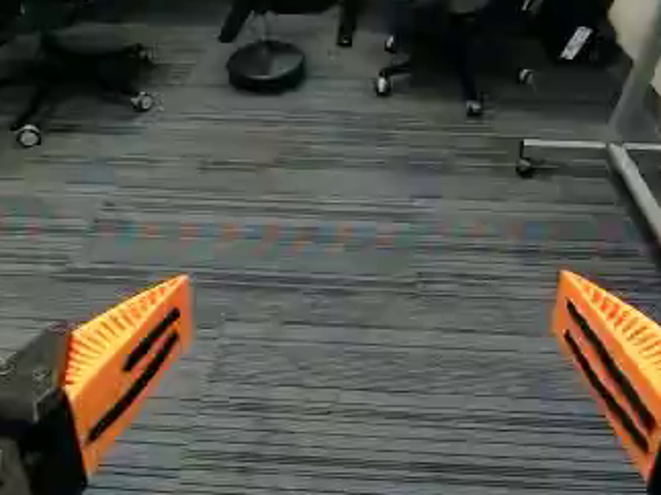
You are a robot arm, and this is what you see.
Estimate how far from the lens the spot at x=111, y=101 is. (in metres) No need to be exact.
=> 1.9
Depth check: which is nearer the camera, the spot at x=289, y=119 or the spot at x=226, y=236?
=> spot at x=226, y=236
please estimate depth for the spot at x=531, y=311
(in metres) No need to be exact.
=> 1.2
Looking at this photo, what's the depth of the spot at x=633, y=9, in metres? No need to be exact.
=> 1.8
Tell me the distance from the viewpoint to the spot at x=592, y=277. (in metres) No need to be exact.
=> 1.2
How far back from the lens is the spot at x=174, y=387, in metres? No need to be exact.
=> 1.1
